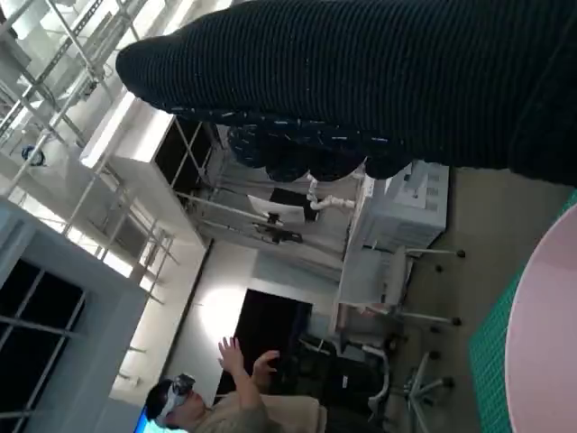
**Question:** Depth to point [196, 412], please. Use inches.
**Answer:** 53.8 in.

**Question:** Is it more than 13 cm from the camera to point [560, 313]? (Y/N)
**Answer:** Y.

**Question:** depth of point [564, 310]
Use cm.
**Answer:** 22.8 cm.

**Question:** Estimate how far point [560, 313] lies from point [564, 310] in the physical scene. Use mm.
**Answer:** 3 mm.

